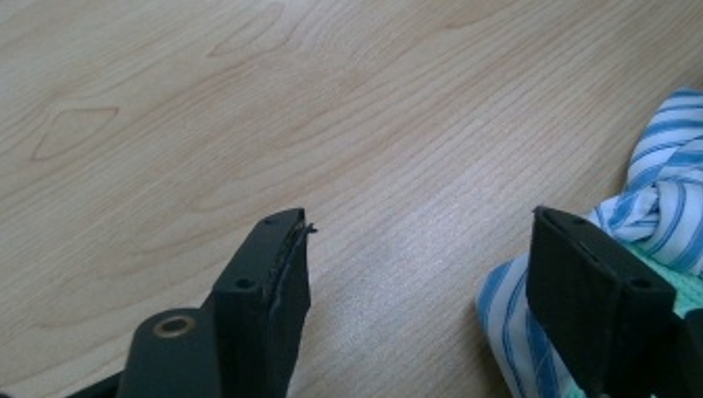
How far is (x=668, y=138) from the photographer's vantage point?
5.58 inches

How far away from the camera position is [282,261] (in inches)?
3.30

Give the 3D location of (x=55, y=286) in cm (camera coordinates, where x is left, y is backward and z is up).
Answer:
(8.7, -13.6, -2.6)

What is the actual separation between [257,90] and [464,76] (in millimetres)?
76

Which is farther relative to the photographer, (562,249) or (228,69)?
(228,69)

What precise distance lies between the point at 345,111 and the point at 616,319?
11.6 cm

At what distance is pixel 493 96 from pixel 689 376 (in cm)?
12.4

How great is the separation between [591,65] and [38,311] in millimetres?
205

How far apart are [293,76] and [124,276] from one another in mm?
88

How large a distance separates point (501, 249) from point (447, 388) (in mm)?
46

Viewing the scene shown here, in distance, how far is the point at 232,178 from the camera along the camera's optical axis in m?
0.15

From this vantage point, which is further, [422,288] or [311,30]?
[311,30]

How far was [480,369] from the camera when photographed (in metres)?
0.12

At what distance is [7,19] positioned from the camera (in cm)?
17.9

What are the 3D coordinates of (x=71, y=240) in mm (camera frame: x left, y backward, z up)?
(86, -142, -13)

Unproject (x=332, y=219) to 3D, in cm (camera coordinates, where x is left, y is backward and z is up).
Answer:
(0.6, -14.5, -0.7)

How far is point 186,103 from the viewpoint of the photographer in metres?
0.16

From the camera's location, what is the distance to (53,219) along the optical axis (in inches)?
5.70

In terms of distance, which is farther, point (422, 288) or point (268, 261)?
point (422, 288)

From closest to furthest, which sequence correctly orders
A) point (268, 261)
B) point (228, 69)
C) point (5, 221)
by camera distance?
1. point (268, 261)
2. point (5, 221)
3. point (228, 69)

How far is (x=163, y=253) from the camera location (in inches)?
5.51

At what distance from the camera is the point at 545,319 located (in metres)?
0.09

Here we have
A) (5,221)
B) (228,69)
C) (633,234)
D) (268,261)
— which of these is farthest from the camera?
(228,69)
